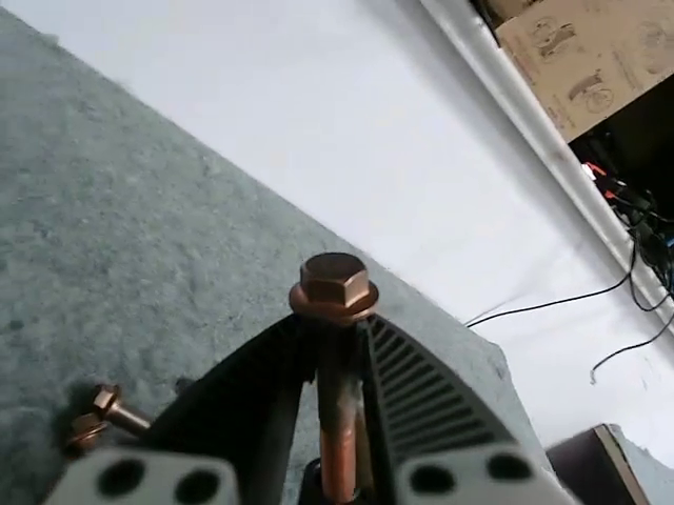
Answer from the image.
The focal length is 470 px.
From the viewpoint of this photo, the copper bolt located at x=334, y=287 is 10.9 centimeters away.
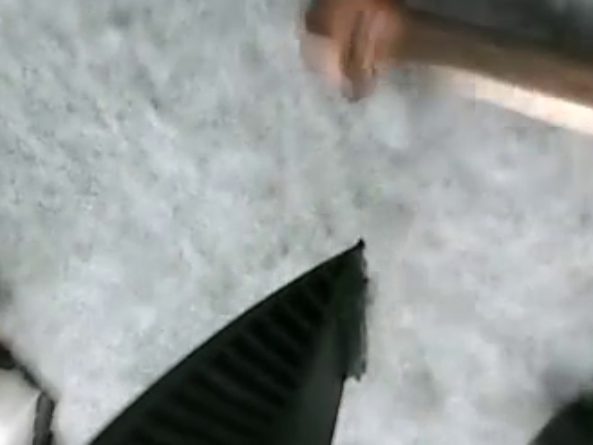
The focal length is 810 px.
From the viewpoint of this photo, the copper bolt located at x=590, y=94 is 10.9 centimeters away.
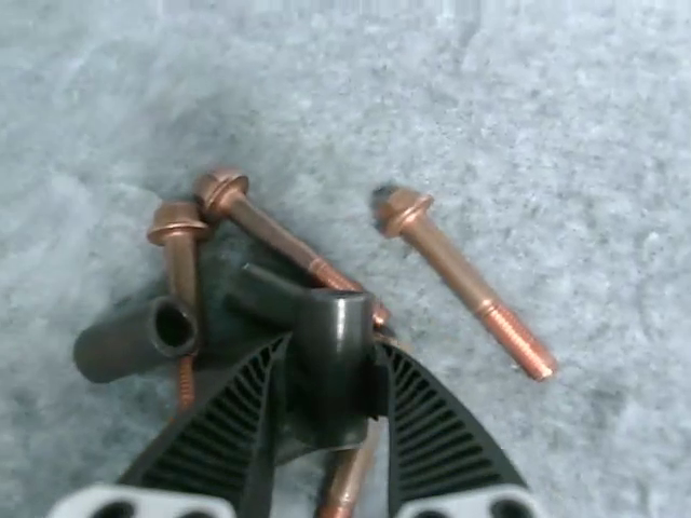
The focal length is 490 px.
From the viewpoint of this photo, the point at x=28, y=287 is 15.6 centimeters away.
